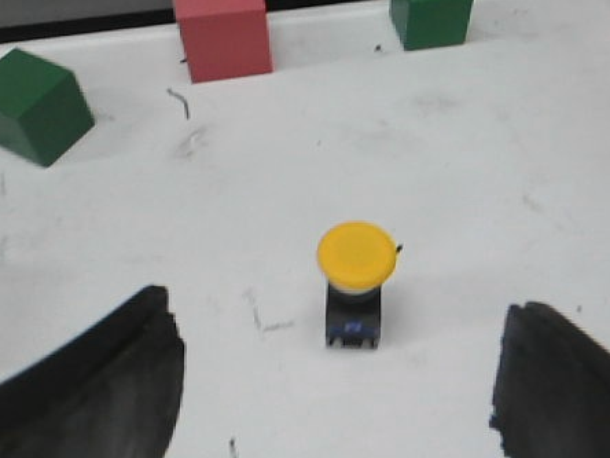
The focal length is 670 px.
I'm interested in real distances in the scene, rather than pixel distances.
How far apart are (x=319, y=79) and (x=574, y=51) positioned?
19.6cm

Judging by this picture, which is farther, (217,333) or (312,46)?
(312,46)

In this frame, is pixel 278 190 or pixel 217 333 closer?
pixel 217 333

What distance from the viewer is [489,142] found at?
448 millimetres

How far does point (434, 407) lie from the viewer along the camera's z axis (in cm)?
34.9

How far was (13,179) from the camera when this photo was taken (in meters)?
0.442

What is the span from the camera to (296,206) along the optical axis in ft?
1.388

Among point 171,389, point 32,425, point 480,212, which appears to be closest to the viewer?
point 32,425

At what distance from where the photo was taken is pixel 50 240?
0.416 m

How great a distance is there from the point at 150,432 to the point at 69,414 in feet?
0.090

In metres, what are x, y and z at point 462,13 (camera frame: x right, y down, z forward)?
(0.114, -0.156, 0.475)

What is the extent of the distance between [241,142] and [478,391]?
0.723ft

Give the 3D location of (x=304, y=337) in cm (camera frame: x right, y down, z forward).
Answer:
(0.0, 5.9, 37.3)

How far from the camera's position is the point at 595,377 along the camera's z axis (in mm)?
85

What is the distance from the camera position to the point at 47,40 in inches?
20.33

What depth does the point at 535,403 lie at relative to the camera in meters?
0.101

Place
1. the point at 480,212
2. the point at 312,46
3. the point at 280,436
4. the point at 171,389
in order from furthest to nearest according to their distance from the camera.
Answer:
1. the point at 312,46
2. the point at 480,212
3. the point at 280,436
4. the point at 171,389

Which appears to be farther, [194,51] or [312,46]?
[312,46]

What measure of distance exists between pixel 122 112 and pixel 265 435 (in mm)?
247

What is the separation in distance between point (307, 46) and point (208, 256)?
0.638 ft

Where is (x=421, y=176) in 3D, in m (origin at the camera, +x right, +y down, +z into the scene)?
(0.076, -0.034, 0.433)

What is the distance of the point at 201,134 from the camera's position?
45.9 cm

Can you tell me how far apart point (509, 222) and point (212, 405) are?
204mm
